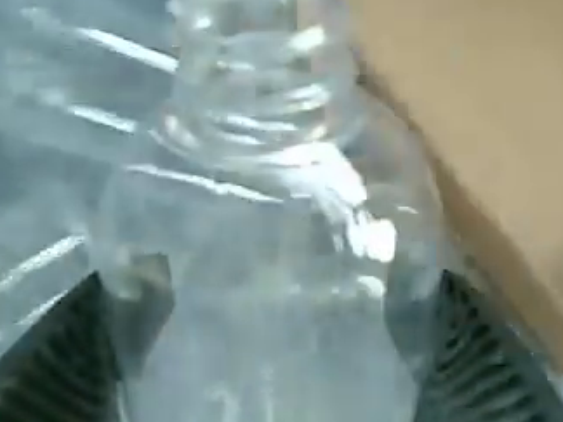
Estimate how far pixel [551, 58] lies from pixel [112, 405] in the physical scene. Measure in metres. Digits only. 0.193
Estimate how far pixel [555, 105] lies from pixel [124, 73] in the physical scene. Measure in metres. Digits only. 0.133
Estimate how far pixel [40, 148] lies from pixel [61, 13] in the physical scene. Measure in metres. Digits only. 0.041
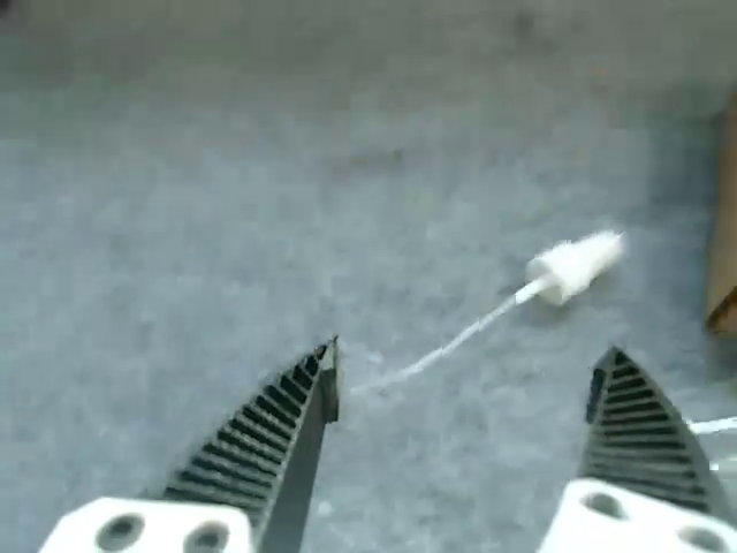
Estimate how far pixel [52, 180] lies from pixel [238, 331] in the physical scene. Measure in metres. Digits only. 0.181
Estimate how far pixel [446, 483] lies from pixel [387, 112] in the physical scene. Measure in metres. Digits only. 0.220
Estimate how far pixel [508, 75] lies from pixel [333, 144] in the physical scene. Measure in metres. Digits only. 0.120
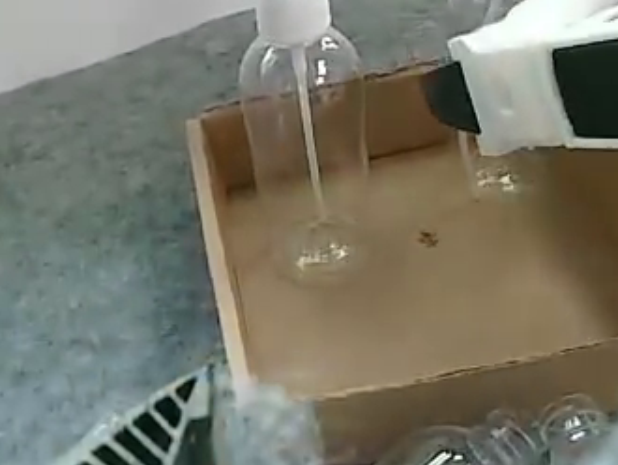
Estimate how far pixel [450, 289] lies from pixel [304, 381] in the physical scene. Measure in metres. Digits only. 0.066
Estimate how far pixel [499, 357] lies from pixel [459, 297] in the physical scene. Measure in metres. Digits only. 0.030
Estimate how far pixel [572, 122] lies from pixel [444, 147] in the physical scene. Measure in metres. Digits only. 0.153
